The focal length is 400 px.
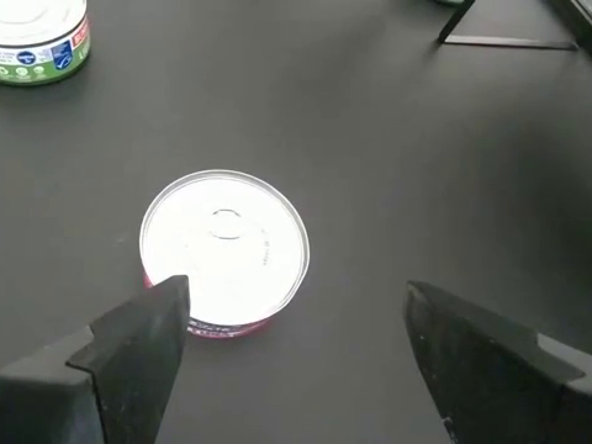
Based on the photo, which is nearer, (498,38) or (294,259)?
(294,259)

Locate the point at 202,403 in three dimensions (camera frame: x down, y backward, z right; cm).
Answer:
(8.8, -19.0, -4.5)

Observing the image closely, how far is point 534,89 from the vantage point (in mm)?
424

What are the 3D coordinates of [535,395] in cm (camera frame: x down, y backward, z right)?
(2.7, -6.6, 3.8)

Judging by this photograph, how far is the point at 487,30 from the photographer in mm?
454

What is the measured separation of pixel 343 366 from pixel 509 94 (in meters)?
0.328

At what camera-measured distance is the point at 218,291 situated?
7.30 inches

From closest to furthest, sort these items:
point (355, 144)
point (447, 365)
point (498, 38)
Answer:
point (447, 365)
point (355, 144)
point (498, 38)

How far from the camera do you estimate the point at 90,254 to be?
207 mm

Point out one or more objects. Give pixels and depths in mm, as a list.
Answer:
- red tin [225,252]: 198 mm

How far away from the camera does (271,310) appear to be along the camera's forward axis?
7.38 inches

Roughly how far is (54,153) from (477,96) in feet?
1.175

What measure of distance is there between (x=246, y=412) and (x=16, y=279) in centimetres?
13.3

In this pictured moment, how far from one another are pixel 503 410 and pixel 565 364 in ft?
0.045

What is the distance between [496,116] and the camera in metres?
0.380

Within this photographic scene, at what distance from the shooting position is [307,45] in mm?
348

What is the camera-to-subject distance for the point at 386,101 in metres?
0.343

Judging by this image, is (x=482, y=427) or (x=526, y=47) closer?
(x=482, y=427)
